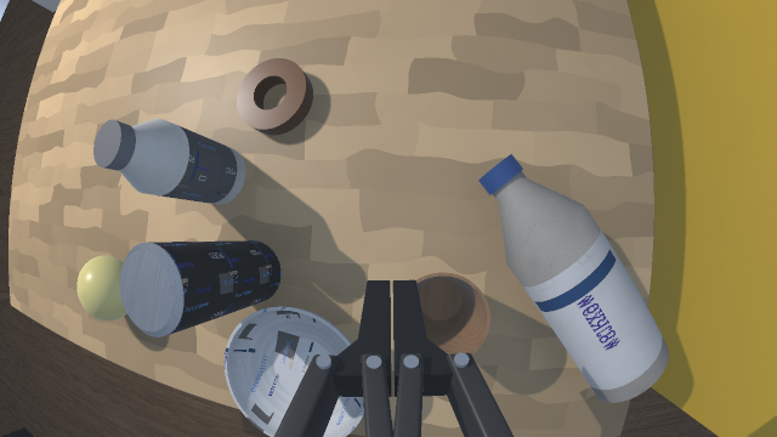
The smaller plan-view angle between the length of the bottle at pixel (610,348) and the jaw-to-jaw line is 54°.
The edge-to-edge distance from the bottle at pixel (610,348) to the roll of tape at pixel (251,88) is 152 millimetres.
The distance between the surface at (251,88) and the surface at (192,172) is 101 millimetres.
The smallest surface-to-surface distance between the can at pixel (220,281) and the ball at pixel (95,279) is 113 millimetres.
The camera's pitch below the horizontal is 82°.
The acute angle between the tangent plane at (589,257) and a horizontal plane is 11°.
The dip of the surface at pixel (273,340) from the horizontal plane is 30°.
